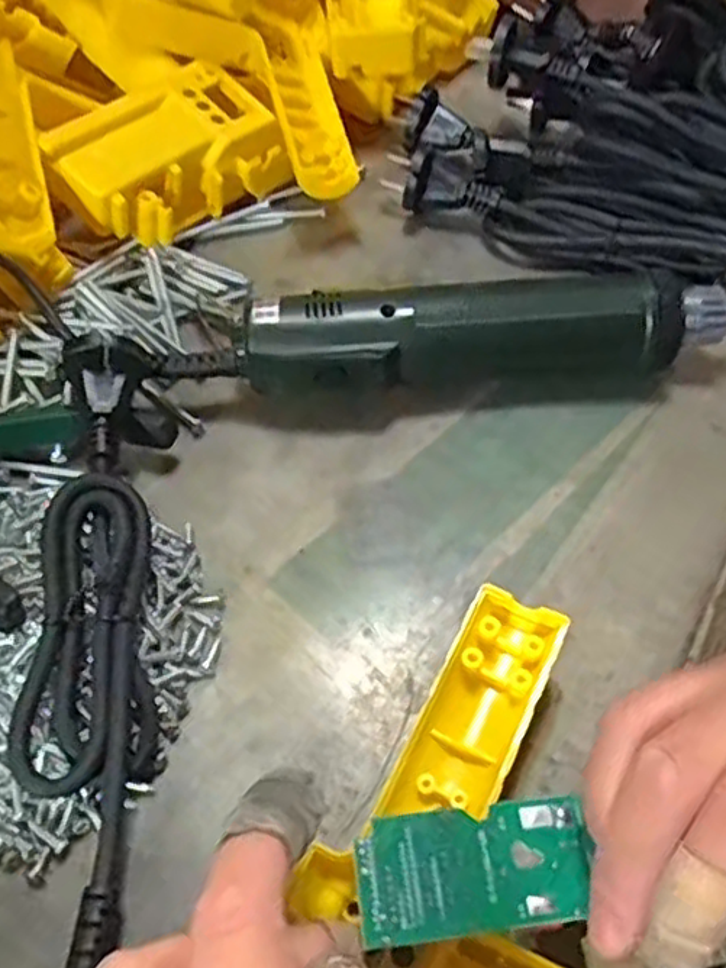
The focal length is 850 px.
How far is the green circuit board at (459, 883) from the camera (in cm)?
23.3
